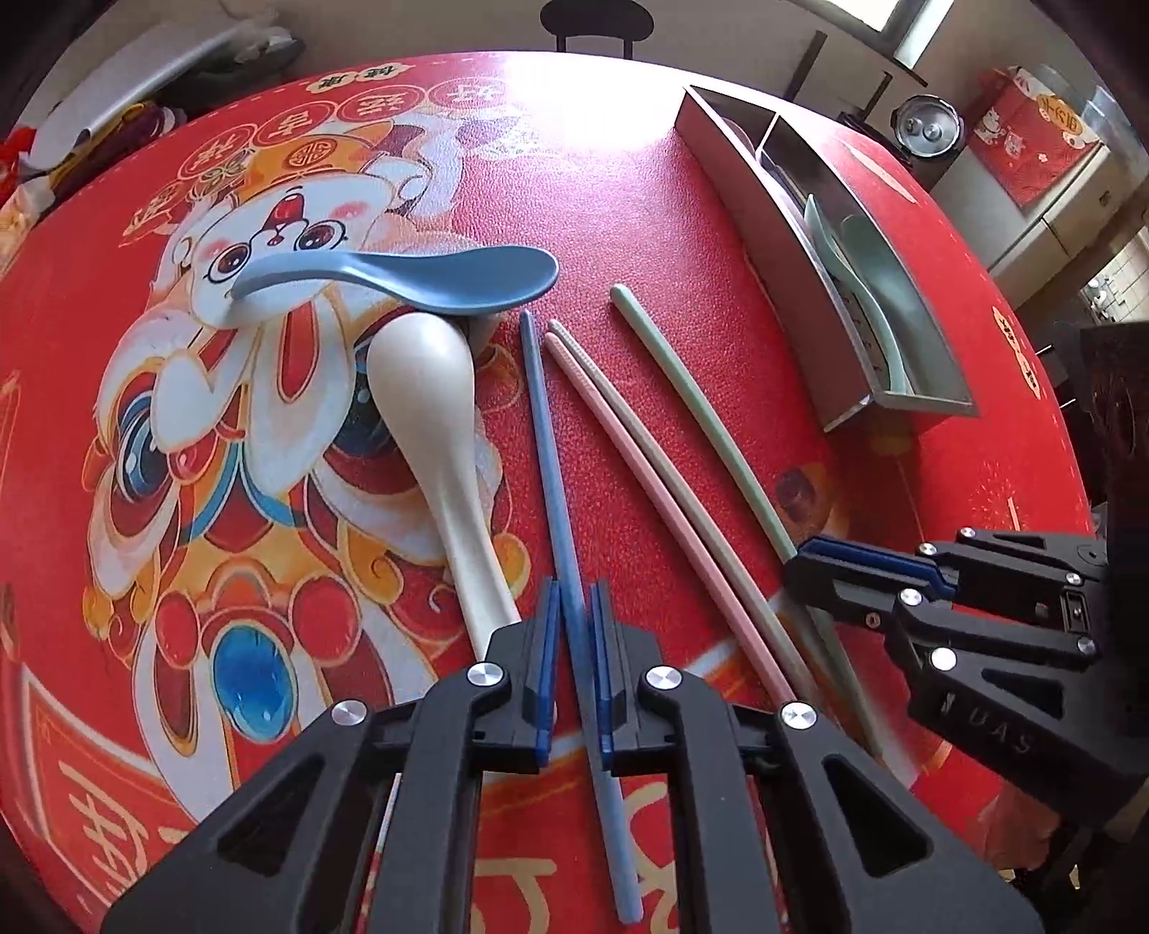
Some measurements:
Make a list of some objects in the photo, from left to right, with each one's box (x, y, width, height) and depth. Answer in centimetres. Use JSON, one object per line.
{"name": "blue spoon", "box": [231, 245, 327, 71], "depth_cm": 15.1}
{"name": "white spoon", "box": [366, 313, 155, 347], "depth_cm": 12.8}
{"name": "blue chopstick", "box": [519, 310, 124, 615], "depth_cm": 11.2}
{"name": "gray utensil tray", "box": [676, 85, 302, 348], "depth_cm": 22.2}

